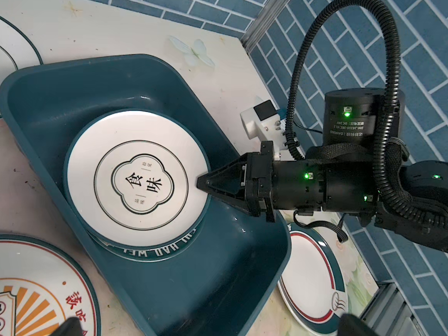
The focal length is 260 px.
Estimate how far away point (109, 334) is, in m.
0.276
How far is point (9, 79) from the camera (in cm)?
26.3
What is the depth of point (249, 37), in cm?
79.1
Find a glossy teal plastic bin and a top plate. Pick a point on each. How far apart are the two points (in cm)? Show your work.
Glossy teal plastic bin: pixel (194, 297), depth ≈ 34.0 cm
Top plate: pixel (135, 164), depth ≈ 34.5 cm
Offset in the image plane ≈ 18.1 cm
Depth offset = 34.5 - 34.0 = 0.5 cm
Straight-line distance = √(offset in the image plane² + depth offset²) = √(18.1² + 0.5²) = 18.1 cm
